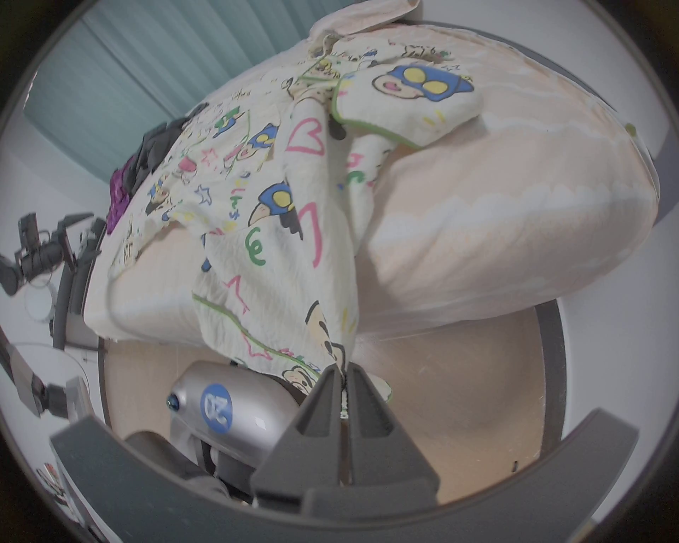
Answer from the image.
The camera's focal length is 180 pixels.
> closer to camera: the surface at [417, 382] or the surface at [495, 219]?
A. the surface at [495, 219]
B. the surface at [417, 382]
A.
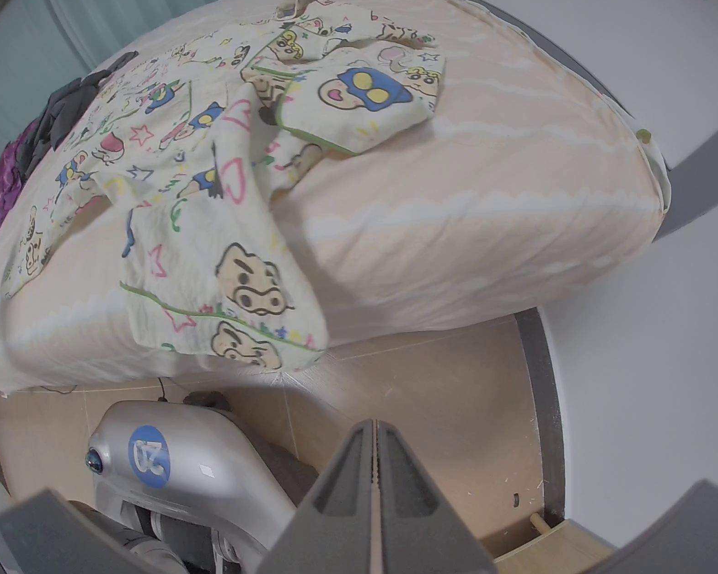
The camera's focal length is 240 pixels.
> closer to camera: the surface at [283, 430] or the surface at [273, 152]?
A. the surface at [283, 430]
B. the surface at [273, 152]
B.
